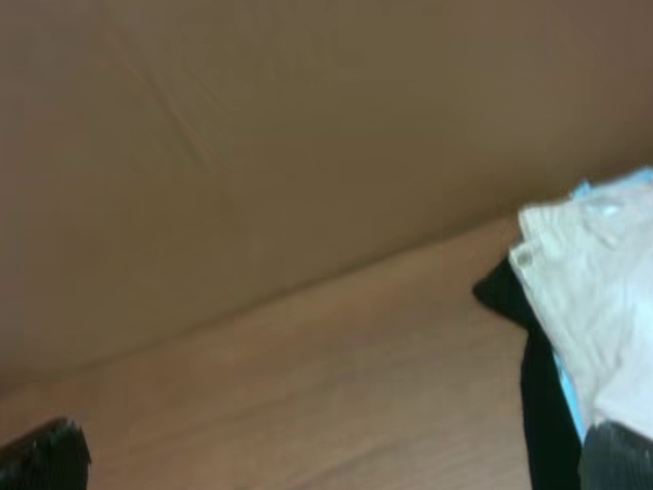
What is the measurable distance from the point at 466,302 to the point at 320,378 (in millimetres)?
196

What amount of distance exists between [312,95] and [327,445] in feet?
1.219

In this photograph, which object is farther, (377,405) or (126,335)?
(126,335)

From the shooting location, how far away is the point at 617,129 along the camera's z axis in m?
0.663

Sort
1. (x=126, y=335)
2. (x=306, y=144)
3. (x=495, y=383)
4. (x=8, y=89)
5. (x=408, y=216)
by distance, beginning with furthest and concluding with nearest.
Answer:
(x=126, y=335)
(x=408, y=216)
(x=306, y=144)
(x=495, y=383)
(x=8, y=89)

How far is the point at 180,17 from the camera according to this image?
474mm

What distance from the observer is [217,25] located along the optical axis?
48.4 centimetres

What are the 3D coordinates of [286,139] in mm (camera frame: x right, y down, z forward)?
(-43, -115, 583)

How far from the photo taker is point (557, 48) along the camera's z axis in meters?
0.567

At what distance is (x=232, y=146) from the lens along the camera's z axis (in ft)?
1.890

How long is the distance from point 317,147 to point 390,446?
1.086ft

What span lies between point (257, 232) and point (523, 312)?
1.079ft

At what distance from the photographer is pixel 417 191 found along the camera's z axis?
673 mm

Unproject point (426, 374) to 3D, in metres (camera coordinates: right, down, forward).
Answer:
(0.112, 0.144, 0.584)

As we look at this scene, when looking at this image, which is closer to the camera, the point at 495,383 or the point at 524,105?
the point at 495,383

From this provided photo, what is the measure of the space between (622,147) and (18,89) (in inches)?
27.41

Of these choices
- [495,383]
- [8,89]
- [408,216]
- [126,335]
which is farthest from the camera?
[126,335]

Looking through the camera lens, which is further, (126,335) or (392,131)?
(126,335)

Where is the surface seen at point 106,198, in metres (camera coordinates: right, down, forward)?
(-0.243, -0.051, 0.591)

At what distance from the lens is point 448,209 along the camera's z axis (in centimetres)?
70.3

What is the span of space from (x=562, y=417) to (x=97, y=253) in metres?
0.545

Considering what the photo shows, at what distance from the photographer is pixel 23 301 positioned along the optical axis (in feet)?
2.223

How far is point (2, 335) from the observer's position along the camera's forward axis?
2.345 ft
